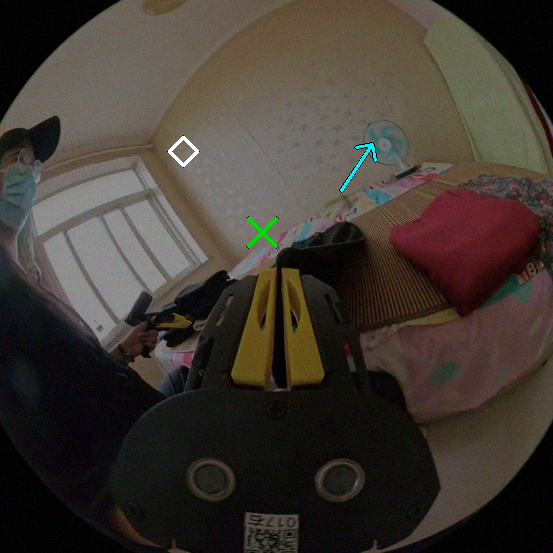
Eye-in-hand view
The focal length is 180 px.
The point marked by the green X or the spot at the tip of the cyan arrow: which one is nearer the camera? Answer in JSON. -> {"value": "spot at the tip of the cyan arrow"}
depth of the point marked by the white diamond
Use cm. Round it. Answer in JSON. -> {"value_cm": 188}
